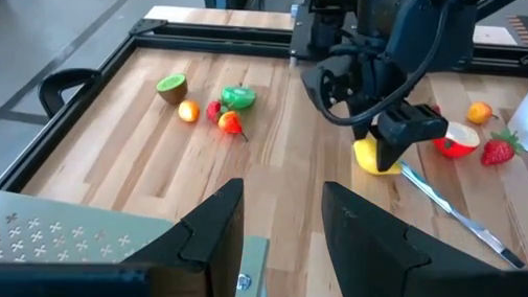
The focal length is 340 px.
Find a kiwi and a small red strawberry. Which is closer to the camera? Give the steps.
Kiwi: at (171, 86), depth ≈ 51.8 cm
Small red strawberry: at (502, 147), depth ≈ 42.0 cm
Comparison: 42.0 < 51.8
Answer: small red strawberry
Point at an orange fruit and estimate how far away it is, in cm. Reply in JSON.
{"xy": [188, 108], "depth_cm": 49.8}
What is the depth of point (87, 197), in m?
0.42
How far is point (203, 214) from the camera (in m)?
0.08
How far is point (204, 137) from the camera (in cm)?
48.6
